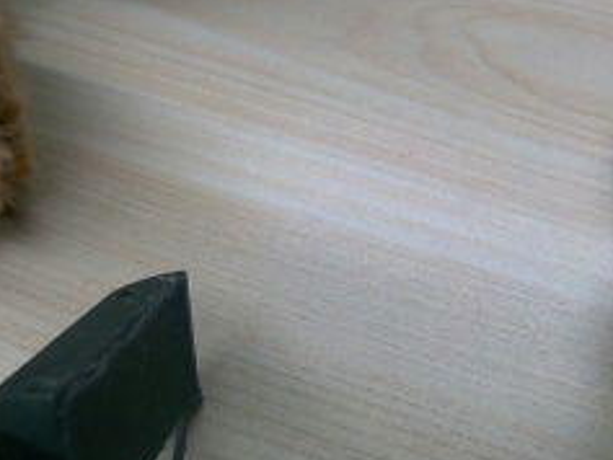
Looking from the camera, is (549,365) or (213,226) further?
(213,226)

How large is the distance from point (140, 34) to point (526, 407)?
131mm

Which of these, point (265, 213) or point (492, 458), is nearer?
point (492, 458)

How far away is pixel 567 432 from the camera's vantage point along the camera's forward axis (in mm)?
91

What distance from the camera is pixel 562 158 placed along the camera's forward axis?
12.1 centimetres

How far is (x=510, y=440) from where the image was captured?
0.09 meters

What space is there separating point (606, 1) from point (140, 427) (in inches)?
6.01

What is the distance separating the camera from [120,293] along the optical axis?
0.08 m

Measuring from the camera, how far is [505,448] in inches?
3.59

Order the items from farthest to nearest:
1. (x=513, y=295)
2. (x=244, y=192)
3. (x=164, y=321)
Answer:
(x=244, y=192) > (x=513, y=295) > (x=164, y=321)

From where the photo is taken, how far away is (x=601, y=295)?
10.3 centimetres

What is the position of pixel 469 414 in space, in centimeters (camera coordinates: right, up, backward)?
(2.9, -3.3, -9.5)

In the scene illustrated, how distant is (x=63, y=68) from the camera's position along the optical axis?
0.15 metres

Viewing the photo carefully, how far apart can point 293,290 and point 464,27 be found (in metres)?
0.09

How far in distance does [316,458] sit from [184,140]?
0.08 metres

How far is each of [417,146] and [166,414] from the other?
0.259ft

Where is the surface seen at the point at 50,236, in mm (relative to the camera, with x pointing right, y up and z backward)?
(-53, -2, -126)

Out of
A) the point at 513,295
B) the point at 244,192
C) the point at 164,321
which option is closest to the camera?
the point at 164,321

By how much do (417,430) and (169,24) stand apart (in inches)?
4.79

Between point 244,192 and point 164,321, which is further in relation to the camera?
point 244,192

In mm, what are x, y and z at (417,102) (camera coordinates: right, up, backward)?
(27, 31, -134)

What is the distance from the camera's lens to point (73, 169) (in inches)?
5.30

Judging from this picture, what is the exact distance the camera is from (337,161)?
128 mm
